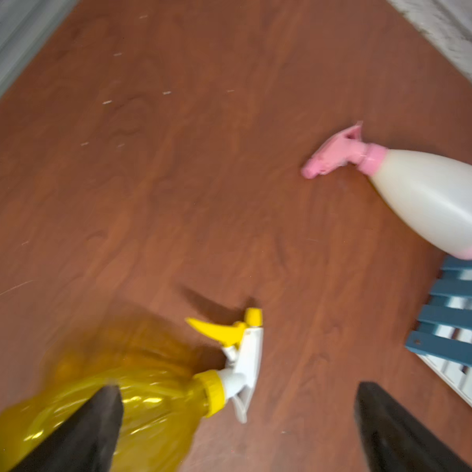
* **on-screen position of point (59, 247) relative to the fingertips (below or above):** above
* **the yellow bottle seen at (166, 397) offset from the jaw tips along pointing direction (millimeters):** 58
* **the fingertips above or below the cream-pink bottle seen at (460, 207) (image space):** below
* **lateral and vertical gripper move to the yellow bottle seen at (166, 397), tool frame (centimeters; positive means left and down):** (5.2, 8.5)
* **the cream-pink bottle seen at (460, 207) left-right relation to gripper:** right
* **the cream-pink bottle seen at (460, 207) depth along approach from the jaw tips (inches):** 7.3
